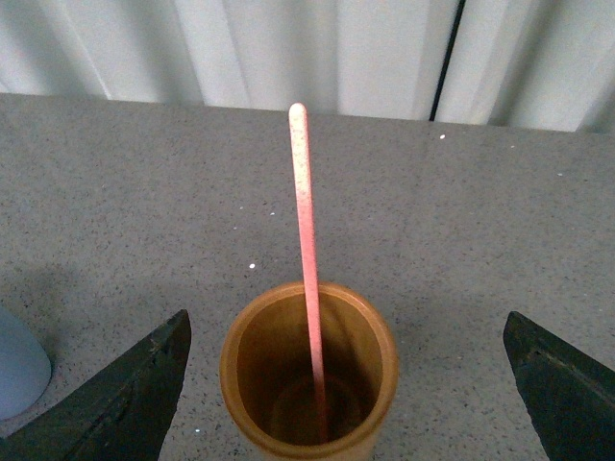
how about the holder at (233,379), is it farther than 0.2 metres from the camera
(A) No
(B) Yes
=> A
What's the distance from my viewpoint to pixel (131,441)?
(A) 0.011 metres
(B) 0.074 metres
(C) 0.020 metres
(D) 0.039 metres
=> B
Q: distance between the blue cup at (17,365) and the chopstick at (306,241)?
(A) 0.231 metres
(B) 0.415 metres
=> A
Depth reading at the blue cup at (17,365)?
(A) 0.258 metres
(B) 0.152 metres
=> A
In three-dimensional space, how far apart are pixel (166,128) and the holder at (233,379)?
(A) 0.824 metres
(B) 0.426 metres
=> B
